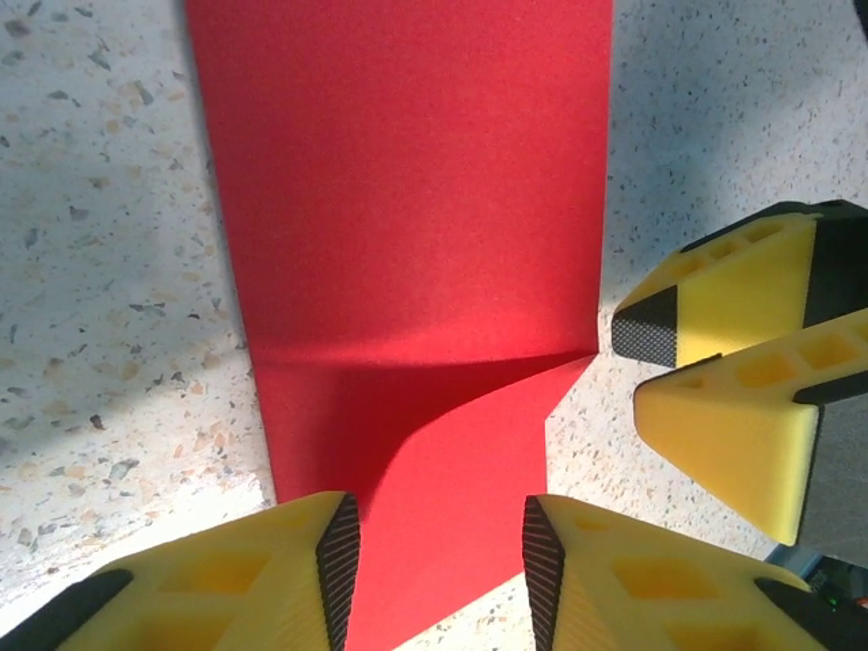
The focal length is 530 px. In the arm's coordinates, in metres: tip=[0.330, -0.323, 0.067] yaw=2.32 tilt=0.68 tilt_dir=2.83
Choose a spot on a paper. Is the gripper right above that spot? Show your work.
Paper: pixel (406, 204)
Spot straight below the gripper: (321, 429)
Gap right in the image: about 0.025 m
Gap up in the image: about 0.058 m
Image right, in the arm's axes = (cos(yaw), sin(yaw)) = (cos(2.32), sin(2.32)) = (-0.681, 0.732)
Image up, in the arm's axes = (-sin(yaw), cos(yaw)) = (-0.732, -0.681)
Move = gap right * image right + gap up * image up = 0.025 * (-0.681, 0.732) + 0.058 * (-0.732, -0.681) = (-0.059, -0.021) m
Goal = tip + move = (0.330, -0.323) + (-0.059, -0.021) = (0.271, -0.344) m
Length of the move = sqrt((-0.059)^2 + (-0.021)^2) = 0.063 m
Lined up (within 0.02 m)? 0.063 >= 0.02, so no
